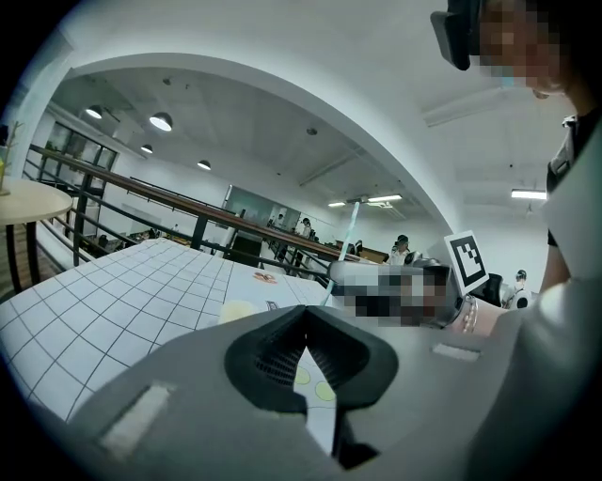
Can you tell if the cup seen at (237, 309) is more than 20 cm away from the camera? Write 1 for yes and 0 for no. 1
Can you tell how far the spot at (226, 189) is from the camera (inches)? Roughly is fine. 199 in
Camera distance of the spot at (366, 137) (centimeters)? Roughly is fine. 112 cm
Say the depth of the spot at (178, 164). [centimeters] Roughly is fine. 412 cm
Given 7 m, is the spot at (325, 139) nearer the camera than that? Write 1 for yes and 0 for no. 1
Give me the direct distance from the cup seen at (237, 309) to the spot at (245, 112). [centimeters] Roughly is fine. 432 cm
